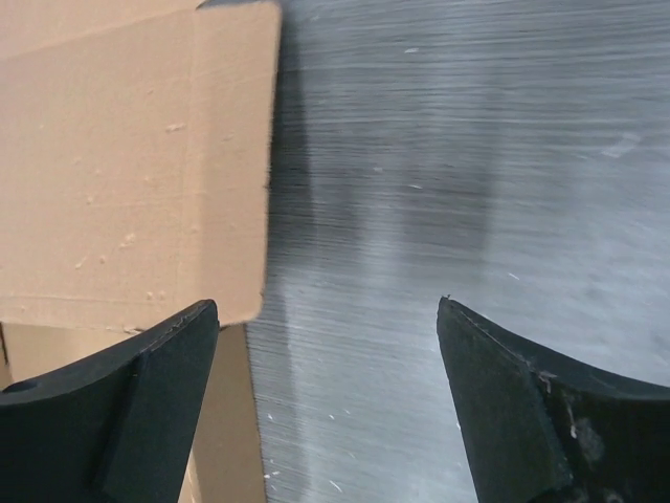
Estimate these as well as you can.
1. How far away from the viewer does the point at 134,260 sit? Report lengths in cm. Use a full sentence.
Seen from the camera, the point at 134,260 lies at a depth of 22.0 cm.
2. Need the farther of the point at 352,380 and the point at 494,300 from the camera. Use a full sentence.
Between the point at 352,380 and the point at 494,300, the one lying at greater depth is the point at 352,380.
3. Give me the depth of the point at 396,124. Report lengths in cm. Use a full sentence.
From the lens, the point at 396,124 is about 20.4 cm away.
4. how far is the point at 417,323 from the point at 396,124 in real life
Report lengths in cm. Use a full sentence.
A string stretched from the point at 396,124 to the point at 417,323 would measure 10.4 cm.
